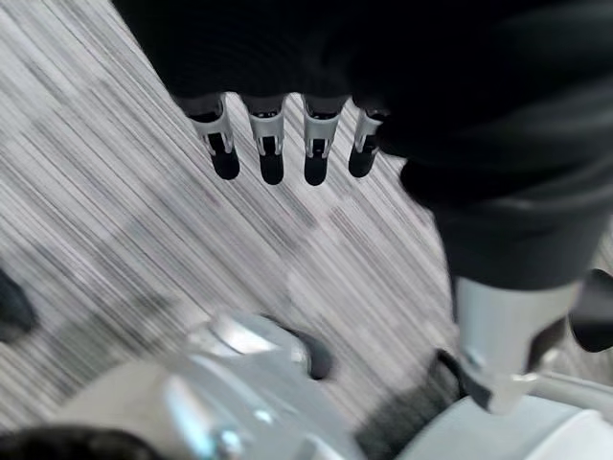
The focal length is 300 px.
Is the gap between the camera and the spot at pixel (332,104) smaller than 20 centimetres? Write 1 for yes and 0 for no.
1
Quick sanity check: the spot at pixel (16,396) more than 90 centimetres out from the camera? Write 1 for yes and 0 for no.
0
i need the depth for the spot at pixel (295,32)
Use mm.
About 62 millimetres
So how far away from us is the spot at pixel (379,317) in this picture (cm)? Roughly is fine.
About 62 centimetres
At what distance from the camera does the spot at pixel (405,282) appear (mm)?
About 631 millimetres
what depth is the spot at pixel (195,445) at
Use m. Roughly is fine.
About 0.16 metres
